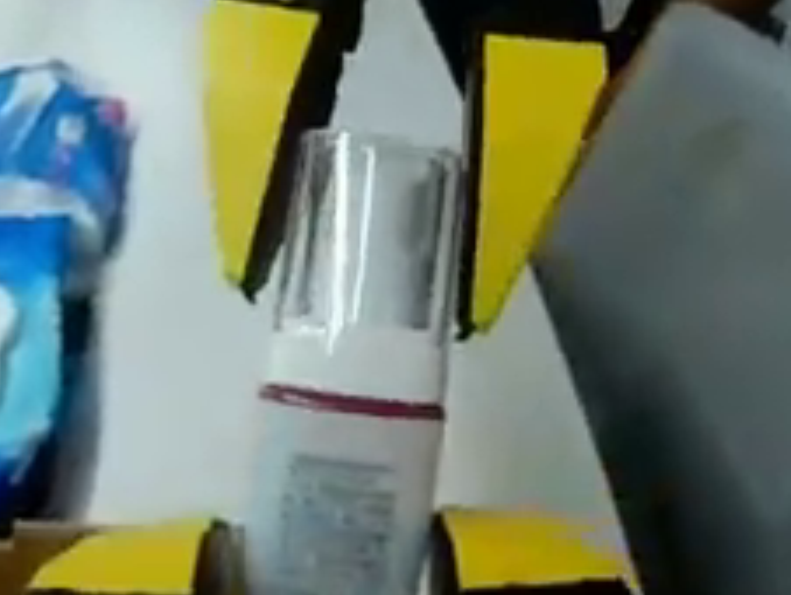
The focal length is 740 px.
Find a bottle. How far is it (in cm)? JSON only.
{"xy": [337, 495], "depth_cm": 10.0}
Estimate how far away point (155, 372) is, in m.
0.325
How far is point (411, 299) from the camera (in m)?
0.105
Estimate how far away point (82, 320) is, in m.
0.349
